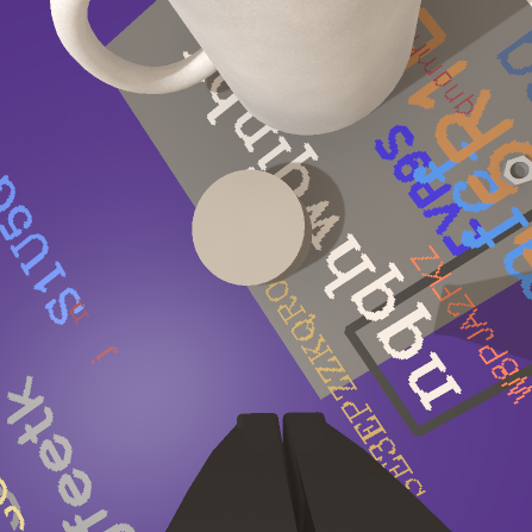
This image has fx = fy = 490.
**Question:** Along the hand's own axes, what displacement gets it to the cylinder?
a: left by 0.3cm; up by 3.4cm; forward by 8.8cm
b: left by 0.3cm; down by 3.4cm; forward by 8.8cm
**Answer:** a

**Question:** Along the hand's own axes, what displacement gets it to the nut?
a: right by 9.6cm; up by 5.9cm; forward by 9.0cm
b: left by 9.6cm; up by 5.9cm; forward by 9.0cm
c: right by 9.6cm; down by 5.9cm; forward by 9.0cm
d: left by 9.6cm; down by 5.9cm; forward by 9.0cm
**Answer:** a

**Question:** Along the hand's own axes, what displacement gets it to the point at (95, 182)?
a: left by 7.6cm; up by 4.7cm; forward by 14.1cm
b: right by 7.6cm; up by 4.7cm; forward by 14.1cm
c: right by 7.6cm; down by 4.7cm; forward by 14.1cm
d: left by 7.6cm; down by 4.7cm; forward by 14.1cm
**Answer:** a

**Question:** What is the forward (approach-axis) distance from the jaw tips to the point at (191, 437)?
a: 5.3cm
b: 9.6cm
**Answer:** b

